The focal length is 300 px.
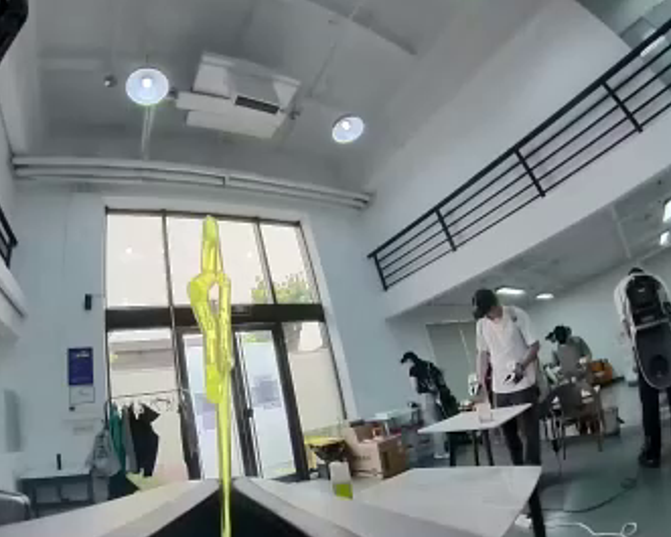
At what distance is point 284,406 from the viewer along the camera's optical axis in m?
4.064

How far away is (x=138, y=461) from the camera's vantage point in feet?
7.376

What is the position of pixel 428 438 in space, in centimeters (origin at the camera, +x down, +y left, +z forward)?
(247.6, -155.7, 437.0)

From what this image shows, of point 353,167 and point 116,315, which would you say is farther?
point 353,167

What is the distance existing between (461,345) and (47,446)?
7774mm

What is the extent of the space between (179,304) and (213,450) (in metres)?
2.062

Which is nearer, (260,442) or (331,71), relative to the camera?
(260,442)

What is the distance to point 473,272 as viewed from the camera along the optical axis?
14.757ft

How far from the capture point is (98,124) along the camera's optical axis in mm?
3710

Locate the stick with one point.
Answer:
(219, 428)

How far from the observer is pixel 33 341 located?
2.213 meters

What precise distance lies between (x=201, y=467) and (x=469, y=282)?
448.5 centimetres

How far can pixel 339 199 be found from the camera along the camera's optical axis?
20.067ft

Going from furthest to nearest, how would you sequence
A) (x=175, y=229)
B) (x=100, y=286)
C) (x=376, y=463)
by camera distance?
(x=175, y=229)
(x=376, y=463)
(x=100, y=286)

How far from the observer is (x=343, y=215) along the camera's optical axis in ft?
21.066

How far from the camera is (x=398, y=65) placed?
520.0 centimetres

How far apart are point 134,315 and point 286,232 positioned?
125.76 inches

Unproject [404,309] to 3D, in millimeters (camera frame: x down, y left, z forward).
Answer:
(659, -1176, 5368)
